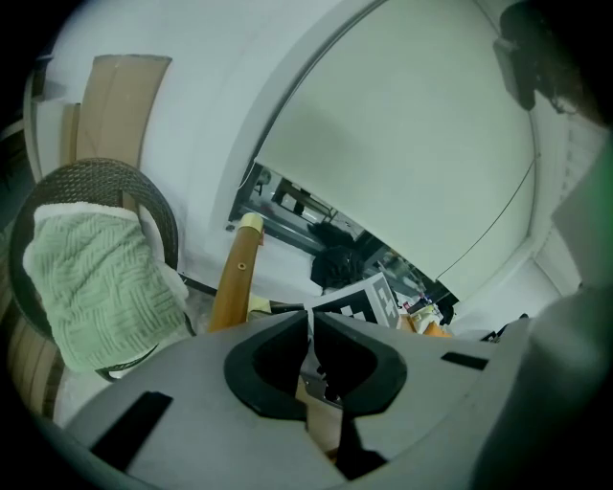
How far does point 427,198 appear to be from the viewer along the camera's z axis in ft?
2.109

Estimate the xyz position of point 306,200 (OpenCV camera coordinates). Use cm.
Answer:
(-3.6, -48.0, 160.3)

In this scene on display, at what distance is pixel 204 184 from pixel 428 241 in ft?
4.056

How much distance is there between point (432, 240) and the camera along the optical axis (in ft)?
2.703

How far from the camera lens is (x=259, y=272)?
633mm

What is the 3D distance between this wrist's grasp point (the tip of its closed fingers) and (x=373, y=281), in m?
0.053

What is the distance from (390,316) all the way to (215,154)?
0.512m

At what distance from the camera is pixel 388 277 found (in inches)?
55.82

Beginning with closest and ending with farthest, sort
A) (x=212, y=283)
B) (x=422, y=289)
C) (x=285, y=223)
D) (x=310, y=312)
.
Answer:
(x=310, y=312)
(x=212, y=283)
(x=285, y=223)
(x=422, y=289)

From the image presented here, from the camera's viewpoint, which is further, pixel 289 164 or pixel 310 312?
pixel 289 164

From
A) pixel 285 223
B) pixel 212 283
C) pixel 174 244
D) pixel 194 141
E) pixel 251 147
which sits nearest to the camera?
pixel 194 141

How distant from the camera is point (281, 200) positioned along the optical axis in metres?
1.541

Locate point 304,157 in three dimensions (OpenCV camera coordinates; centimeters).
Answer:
(-2.1, -34.5, 53.5)

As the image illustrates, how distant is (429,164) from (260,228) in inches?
32.63

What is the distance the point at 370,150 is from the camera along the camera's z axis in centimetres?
51.8

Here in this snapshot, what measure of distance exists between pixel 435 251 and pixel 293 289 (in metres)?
1.057

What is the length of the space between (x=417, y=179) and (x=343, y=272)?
0.639m

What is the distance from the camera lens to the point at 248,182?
702mm

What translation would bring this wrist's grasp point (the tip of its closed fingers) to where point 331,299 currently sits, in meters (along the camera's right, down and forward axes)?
(0.012, -0.004, 0.011)

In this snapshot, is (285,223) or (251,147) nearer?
(251,147)

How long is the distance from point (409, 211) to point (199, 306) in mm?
1283

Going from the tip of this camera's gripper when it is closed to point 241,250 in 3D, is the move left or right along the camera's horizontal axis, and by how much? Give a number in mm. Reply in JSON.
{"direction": "left", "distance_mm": 76}

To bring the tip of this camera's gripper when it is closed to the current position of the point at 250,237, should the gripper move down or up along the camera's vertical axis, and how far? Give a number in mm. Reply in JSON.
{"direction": "up", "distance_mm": 59}

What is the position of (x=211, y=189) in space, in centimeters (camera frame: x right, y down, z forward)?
(-30.6, -16.8, 38.7)

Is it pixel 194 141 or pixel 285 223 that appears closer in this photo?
pixel 194 141

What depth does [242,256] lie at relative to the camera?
0.135 m

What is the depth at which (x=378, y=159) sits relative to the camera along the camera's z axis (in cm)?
53.8
